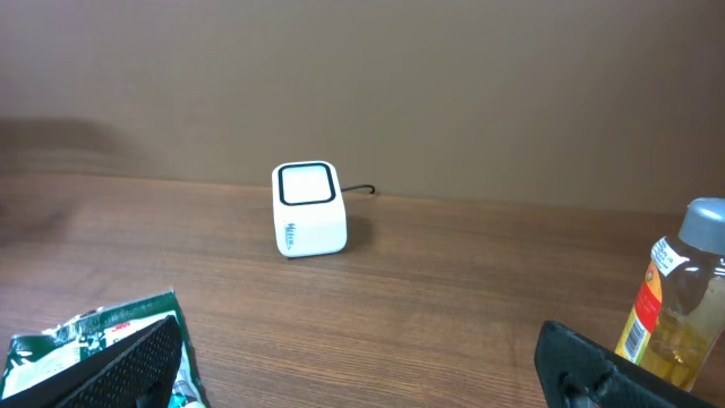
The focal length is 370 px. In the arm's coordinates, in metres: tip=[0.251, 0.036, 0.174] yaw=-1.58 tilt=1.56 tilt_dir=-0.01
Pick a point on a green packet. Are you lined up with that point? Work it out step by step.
Green packet: pixel (43, 353)
Where the gripper would land if it went straight down: below the image
Offset right in the image ≈ -0.289 m
Offset up in the image ≈ 0.166 m
Image right, in the arm's axes = (cos(yaw), sin(yaw)) = (cos(-1.58), sin(-1.58)) = (-0.009, -1.000)
Image up, in the arm's axes = (-sin(yaw), cos(yaw)) = (1.000, -0.009)
Move = offset right × image right + offset up × image up = -0.289 × (-0.009, -1.000) + 0.166 × (1.000, -0.009) = (0.169, 0.288) m
New position = tip + move = (0.251, 0.036) + (0.169, 0.288) = (0.420, 0.324) m
Distance to move = √(0.169² + 0.288²) = 0.334 m
Lined up (within 0.02 m)? 0.334 ≥ 0.02, so no
